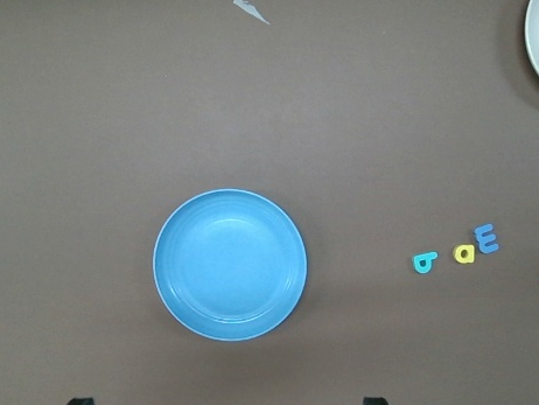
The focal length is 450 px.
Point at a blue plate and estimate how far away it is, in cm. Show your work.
Position in the image: (230, 260)
Edges: (153, 264), (306, 264)
Apparent size = 306 - 153 = 153 px
True size ≈ 19.6 cm
Distance = focal length · true size / apparent size = 450 · 19.6 / 153 = 57.6 cm
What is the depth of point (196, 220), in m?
0.59
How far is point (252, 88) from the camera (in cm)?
58.3
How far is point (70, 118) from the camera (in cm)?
59.2
